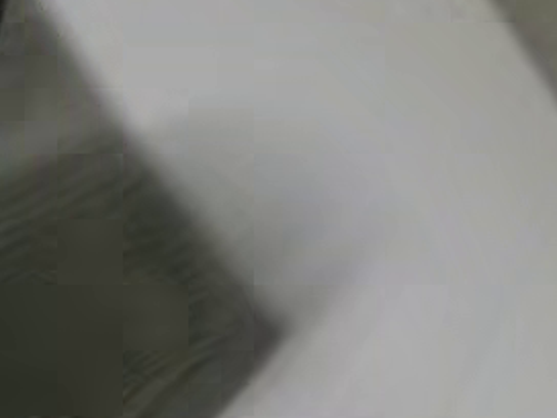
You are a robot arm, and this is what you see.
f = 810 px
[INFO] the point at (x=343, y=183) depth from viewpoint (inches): 14.0
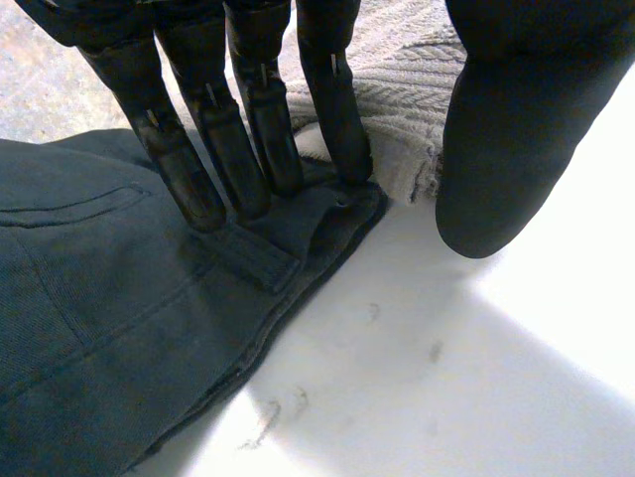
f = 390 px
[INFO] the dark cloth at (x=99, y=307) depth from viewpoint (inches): 5.0
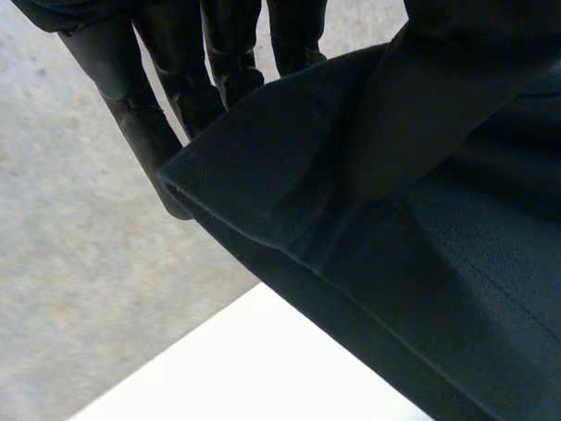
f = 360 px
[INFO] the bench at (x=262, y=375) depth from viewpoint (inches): 17.5
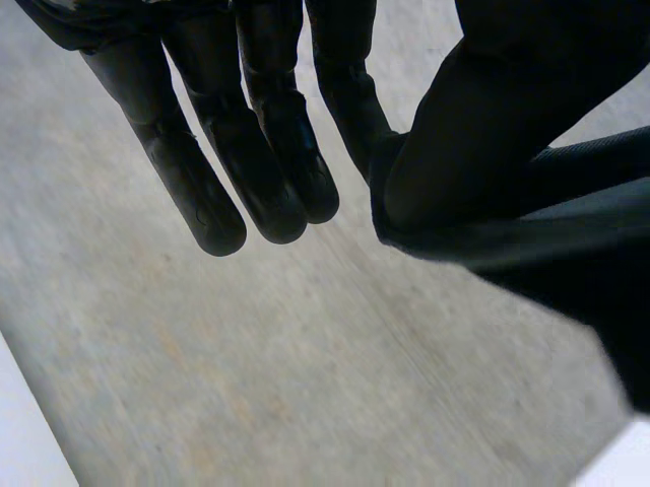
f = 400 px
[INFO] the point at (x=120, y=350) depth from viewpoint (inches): 27.1
